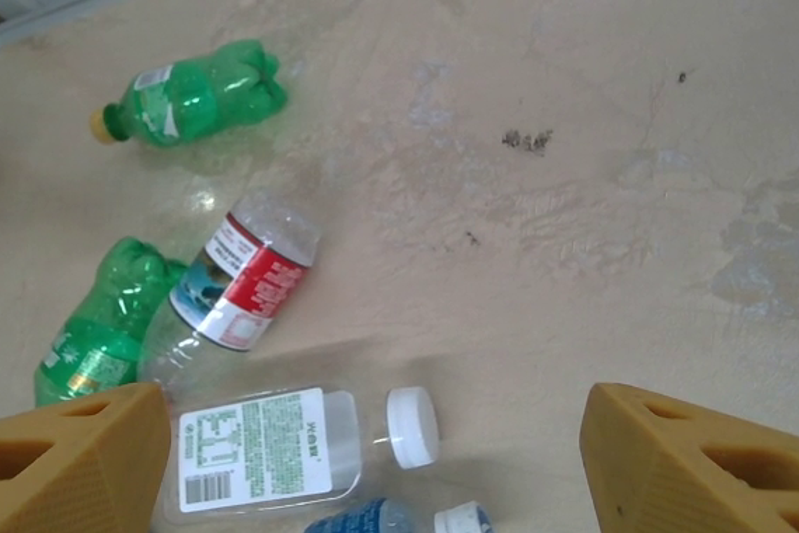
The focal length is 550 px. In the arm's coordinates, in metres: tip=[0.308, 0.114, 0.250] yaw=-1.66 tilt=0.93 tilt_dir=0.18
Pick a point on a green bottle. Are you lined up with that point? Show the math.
Green bottle: at (175, 104)
Spot straight below the gripper: (521, 440)
Error right in the image ≈ -0.218 m
Error up in the image ≈ 0.225 m
Image right, in the arm's axes = (cos(yaw), sin(yaw)) = (cos(-1.66), sin(-1.66)) = (-0.089, -0.996)
Image up, in the arm's axes = (-sin(yaw), cos(yaw)) = (0.996, -0.089)
Move = error right · image right + error up · image up = -0.218 · (-0.089, -0.996) + 0.225 · (0.996, -0.089) = (0.244, 0.197) m
New position = tip + move = (0.308, 0.114) + (0.244, 0.197) = (0.552, 0.311) m
Length of the move = √(0.244² + 0.197²) = 0.314 m
Lined up (within 0.02 m)? 0.314 ≥ 0.02, so no
